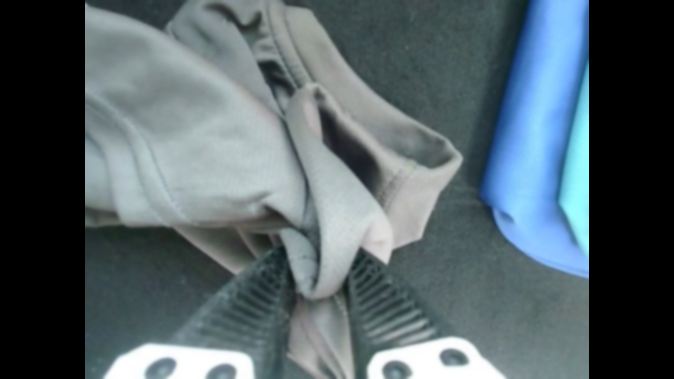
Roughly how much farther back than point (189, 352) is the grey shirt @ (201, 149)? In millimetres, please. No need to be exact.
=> 48 millimetres.
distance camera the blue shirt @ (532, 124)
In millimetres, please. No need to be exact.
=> 174 millimetres.
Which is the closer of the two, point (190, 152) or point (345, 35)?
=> Point (190, 152).
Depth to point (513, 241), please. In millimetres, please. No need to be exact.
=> 192 millimetres.
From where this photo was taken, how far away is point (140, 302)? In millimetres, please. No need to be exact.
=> 206 millimetres.
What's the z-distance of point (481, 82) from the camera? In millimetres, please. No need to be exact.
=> 187 millimetres.
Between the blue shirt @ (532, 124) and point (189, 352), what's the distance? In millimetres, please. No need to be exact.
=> 169 millimetres.
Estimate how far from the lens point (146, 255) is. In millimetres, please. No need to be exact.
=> 201 millimetres.
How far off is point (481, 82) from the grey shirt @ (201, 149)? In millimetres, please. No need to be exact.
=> 140 millimetres.
